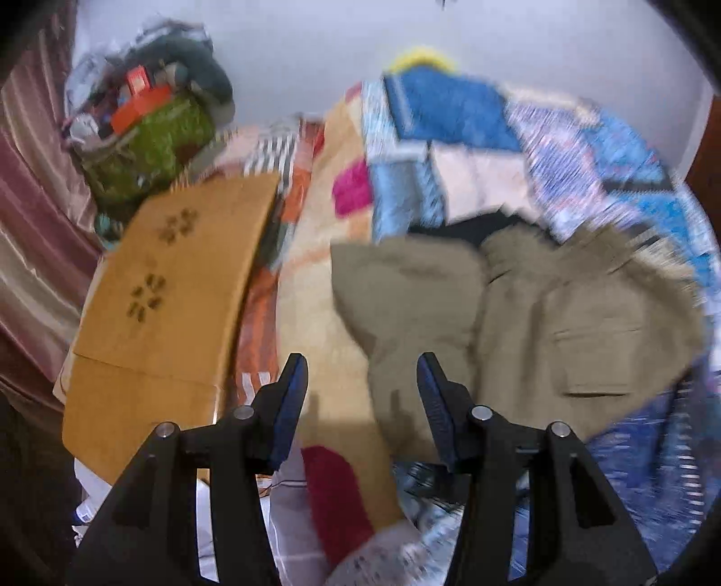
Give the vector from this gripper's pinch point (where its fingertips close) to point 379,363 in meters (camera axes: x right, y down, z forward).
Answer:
(0.012, 0.015, 0.055)

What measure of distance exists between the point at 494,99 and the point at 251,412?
0.531m

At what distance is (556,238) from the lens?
0.275 m

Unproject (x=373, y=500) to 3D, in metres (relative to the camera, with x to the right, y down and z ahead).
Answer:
(0.008, 0.141, 0.147)

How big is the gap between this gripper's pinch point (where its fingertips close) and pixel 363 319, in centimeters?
7.1

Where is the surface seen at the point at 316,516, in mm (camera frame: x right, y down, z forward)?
(-34, 167, 153)

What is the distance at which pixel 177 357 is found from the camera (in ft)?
0.811

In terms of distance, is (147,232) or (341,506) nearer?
(341,506)

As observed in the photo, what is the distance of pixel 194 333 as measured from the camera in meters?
0.263

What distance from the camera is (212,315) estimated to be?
27.5cm

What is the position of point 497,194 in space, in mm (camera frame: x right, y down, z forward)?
(184, -131, 327)

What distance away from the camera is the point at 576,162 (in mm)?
333

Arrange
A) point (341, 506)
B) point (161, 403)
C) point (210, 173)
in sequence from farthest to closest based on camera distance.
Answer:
point (210, 173) → point (161, 403) → point (341, 506)

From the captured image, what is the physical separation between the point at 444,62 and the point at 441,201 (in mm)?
1037

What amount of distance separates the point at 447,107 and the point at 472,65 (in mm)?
892

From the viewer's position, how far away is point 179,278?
1.008ft

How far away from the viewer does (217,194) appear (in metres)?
0.402

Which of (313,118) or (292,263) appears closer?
(292,263)

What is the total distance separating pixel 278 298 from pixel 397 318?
13.4cm

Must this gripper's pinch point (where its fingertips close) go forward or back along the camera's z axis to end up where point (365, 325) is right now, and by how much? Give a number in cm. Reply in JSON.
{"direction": "forward", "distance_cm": 6.7}

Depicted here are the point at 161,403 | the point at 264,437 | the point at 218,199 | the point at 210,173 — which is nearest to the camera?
the point at 264,437

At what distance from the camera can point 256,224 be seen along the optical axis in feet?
1.147

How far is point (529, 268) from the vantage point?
200 millimetres

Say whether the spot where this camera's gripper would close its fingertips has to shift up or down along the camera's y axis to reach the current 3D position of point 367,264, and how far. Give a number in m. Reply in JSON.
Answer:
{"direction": "up", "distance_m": 0.055}

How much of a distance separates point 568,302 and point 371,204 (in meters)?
0.222

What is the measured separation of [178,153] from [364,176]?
3.165 ft
